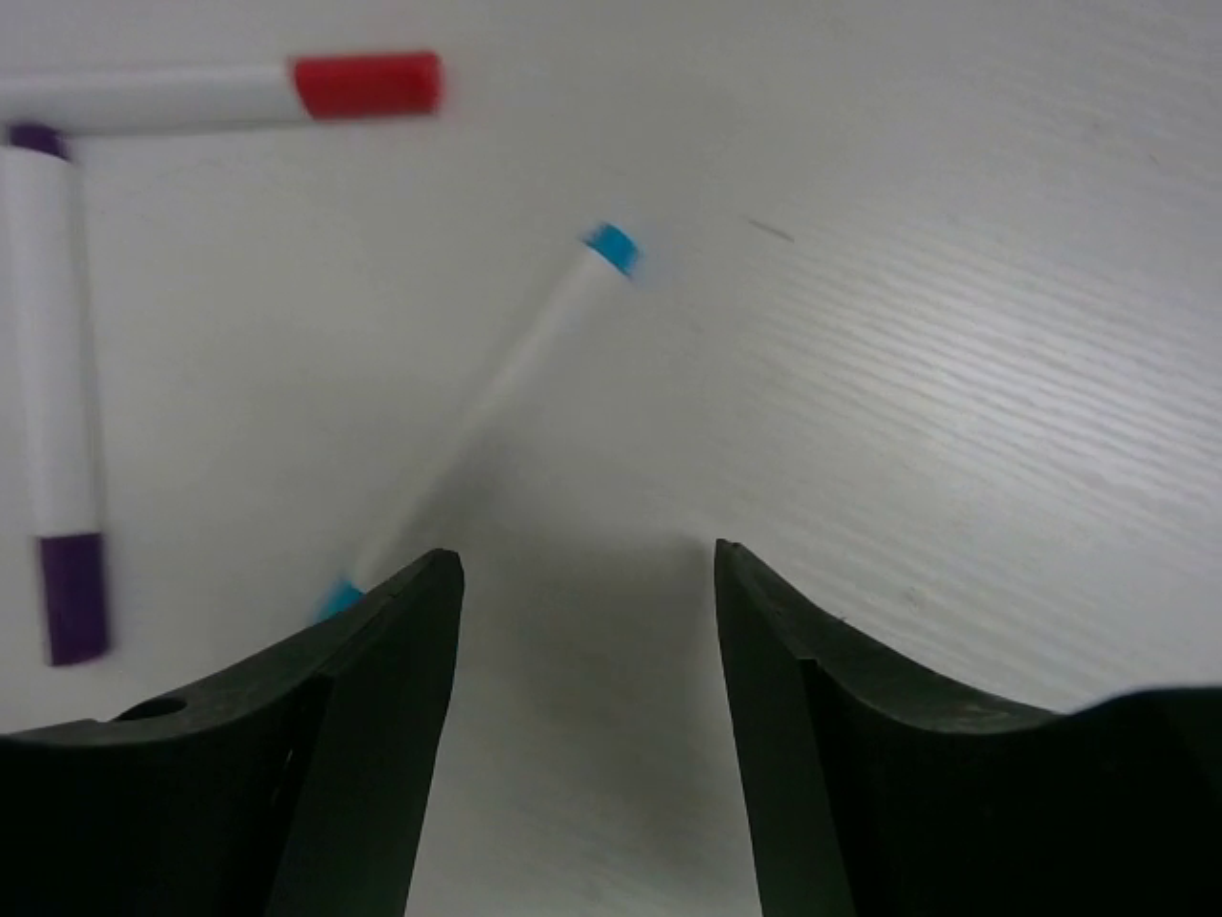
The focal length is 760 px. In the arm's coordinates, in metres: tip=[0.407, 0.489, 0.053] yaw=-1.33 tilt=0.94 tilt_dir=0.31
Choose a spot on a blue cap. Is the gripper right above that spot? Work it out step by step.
Blue cap: at (608, 239)
Spot straight below the gripper: (597, 557)
Gap right in the picture: about 0.005 m
Gap up in the picture: about 0.065 m
Picture right, in the arm's axes = (cos(yaw), sin(yaw)) = (cos(-1.33), sin(-1.33)) = (0.238, -0.971)
Picture up, in the arm's axes = (-sin(yaw), cos(yaw)) = (0.971, 0.238)
Move = gap right * picture right + gap up * picture up = 0.005 * (0.238, -0.971) + 0.065 * (0.971, 0.238) = (0.064, 0.011) m
New position = tip + move = (0.407, 0.489) + (0.064, 0.011) = (0.471, 0.500) m
Length of the move = sqrt(0.064^2 + 0.011^2) = 0.065 m
Lined up (within 0.02 m)? 0.065 >= 0.02, so no
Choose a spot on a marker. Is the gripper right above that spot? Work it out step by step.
Marker: at (41, 176)
Spot straight below the gripper: (597, 557)
Gap right in the picture: about -0.123 m
Gap up in the picture: about 0.086 m
Picture right, in the arm's axes = (cos(yaw), sin(yaw)) = (cos(-1.33), sin(-1.33)) = (0.238, -0.971)
Picture up, in the arm's axes = (-sin(yaw), cos(yaw)) = (0.971, 0.238)
Move = gap right * picture right + gap up * picture up = -0.123 * (0.238, -0.971) + 0.086 * (0.971, 0.238) = (0.054, 0.140) m
New position = tip + move = (0.407, 0.489) + (0.054, 0.140) = (0.461, 0.629) m
Length of the move = sqrt(0.054^2 + 0.140^2) = 0.150 m
Lined up (within 0.02 m)? 0.150 >= 0.02, so no
